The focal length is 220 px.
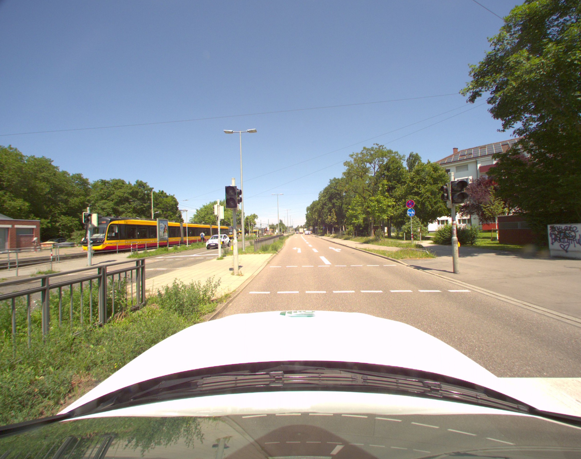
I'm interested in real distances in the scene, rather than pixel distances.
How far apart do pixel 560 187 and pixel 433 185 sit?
58.2 feet

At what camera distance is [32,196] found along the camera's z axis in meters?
47.1

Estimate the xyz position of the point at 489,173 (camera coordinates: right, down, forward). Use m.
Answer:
(10.22, -2.84, 11.38)

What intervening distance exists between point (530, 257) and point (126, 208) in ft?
211

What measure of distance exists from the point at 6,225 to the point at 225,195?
2944 centimetres

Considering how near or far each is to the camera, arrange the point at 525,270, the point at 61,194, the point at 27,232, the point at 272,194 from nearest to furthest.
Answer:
1. the point at 525,270
2. the point at 27,232
3. the point at 272,194
4. the point at 61,194

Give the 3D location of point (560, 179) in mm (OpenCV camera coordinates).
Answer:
(11738, -2129, 9606)

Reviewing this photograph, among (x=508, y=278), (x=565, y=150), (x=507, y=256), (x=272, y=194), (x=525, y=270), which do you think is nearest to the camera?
(x=508, y=278)

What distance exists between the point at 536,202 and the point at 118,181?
7228 centimetres

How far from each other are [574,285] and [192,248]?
24.9 metres

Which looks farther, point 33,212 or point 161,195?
point 161,195

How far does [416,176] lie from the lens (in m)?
28.9

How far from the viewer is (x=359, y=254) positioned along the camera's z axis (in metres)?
13.9

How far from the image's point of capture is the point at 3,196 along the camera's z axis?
40878 millimetres

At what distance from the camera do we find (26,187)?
45599mm

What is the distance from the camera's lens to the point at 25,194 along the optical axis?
151 ft

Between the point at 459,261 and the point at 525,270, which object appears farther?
the point at 459,261

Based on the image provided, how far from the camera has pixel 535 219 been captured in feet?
36.3

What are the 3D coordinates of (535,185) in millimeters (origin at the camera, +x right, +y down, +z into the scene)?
(11981, -2095, 10805)

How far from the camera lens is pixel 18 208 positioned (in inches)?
1649

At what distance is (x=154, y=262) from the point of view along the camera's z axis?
13544mm

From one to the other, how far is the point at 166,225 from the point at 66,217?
68.0 metres

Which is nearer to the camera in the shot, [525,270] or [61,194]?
[525,270]
